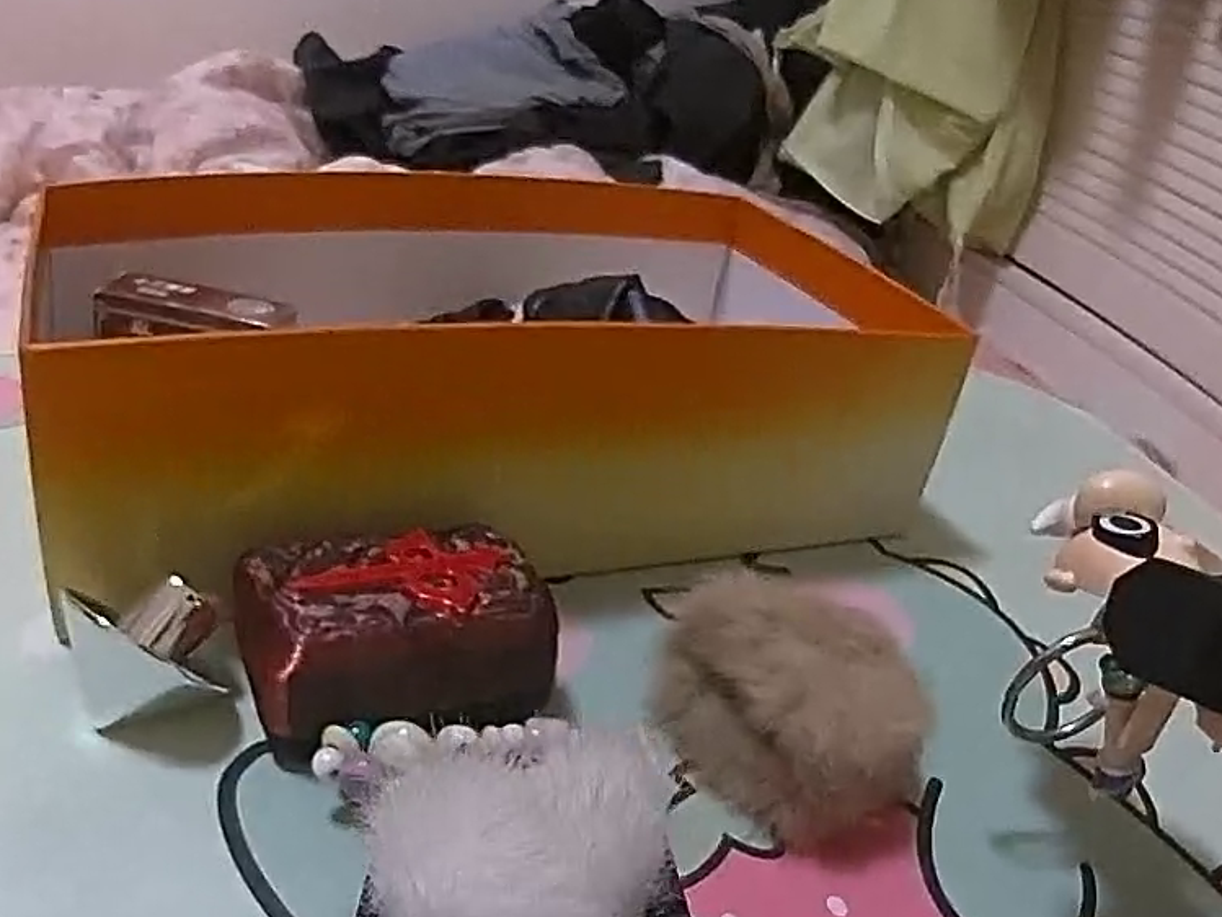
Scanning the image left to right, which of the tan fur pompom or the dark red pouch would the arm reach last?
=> The tan fur pompom.
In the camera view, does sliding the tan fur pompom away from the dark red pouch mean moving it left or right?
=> Right.
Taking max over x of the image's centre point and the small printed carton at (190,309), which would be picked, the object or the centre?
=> The centre.
